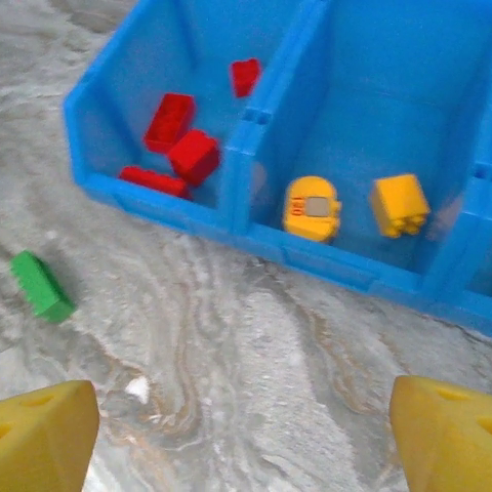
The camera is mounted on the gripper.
Q: Does the yellow brick seen at (397, 199) appear to the right of the jaws? (Y/N)
A: Y.
Q: To get to the yellow brick seen at (397, 199), must the red lego seen at (173, 117) move right or left in the picture?
A: Right.
Q: in the photo, does the green lego seen at (44, 292) have to go down or up to get to the yellow brick seen at (397, 199)?
A: Up.
